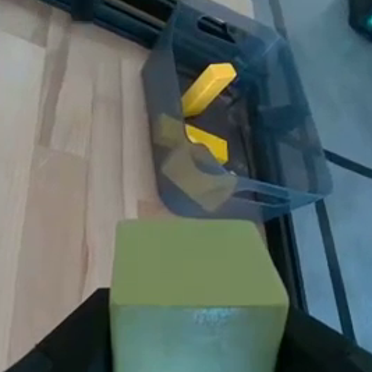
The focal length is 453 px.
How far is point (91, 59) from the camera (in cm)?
43.4
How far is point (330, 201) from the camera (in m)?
2.05
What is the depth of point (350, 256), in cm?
195.7
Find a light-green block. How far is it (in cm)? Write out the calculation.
Pixel: (194, 314)
Edge pixels: (110, 322), (284, 322)
Size in the image = 284 - 110 = 174 px
Actual size ≈ 3.1 cm
Depth = focal length * actual size / size in the image = 453 * 3.1 / 174 = 8.1 cm
